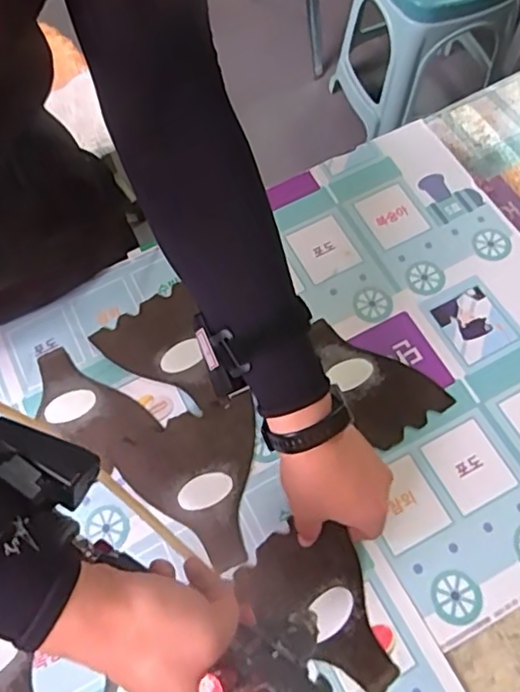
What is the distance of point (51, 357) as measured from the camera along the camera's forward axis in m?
0.589

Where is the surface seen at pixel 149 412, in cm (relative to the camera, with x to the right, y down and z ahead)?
(-10.6, 6.2, 57.0)

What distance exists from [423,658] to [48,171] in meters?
0.514

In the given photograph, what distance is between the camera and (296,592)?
0.504 meters

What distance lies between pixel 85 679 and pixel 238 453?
21.4 cm

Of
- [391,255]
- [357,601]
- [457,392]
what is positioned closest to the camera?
[357,601]

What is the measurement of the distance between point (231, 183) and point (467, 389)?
0.313 m

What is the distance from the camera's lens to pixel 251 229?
16.19 inches

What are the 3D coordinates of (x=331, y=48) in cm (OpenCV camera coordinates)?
(19.9, -82.5, 156.3)

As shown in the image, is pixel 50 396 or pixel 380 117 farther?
pixel 380 117

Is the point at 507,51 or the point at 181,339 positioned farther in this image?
the point at 507,51

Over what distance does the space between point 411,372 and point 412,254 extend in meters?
0.133

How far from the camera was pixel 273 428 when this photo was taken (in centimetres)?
43.2

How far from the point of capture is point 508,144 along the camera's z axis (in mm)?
691

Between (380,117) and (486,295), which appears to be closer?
(486,295)

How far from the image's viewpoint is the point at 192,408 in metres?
0.569

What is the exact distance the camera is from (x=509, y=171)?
26.29 inches

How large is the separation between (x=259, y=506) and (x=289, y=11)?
146.2 cm

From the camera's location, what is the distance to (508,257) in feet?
2.034

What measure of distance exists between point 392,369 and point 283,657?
27.9cm

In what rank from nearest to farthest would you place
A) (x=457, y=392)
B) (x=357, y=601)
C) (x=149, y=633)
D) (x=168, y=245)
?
(x=149, y=633)
(x=168, y=245)
(x=357, y=601)
(x=457, y=392)

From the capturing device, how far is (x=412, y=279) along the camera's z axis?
61.6 centimetres

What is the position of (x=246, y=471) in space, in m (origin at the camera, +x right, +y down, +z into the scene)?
(-0.013, 0.112, 0.549)
